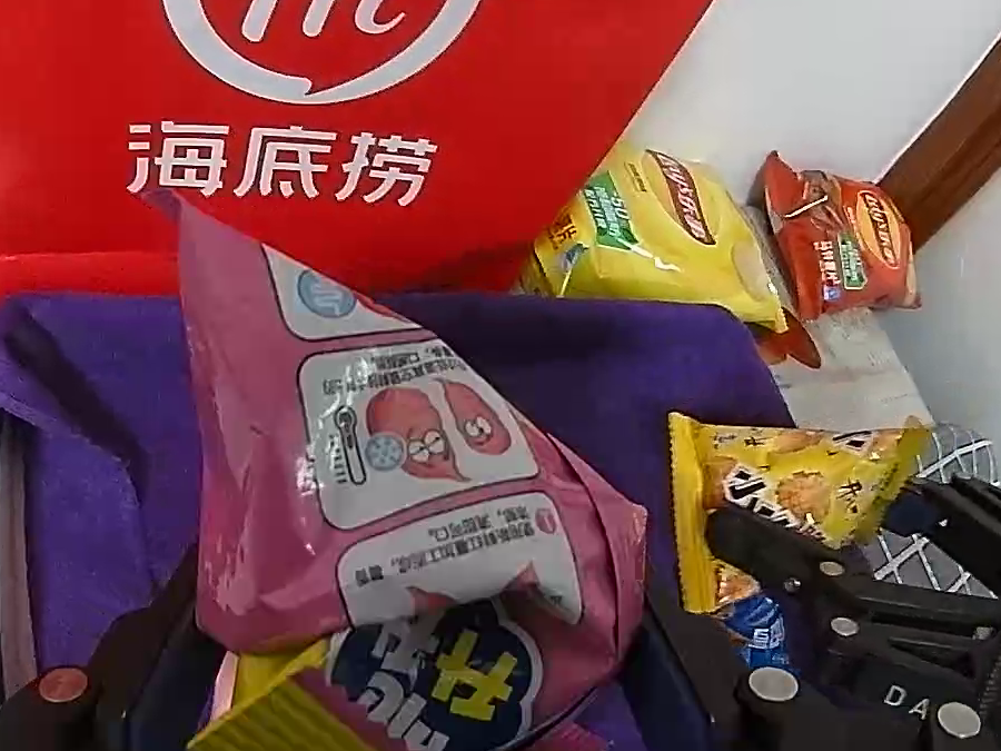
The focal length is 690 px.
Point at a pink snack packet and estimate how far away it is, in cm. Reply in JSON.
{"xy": [382, 506], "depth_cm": 8.1}
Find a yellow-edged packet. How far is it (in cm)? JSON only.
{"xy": [832, 486], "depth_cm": 18.4}
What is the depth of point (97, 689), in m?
0.072
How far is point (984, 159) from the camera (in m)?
0.425
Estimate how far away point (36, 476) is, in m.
0.196
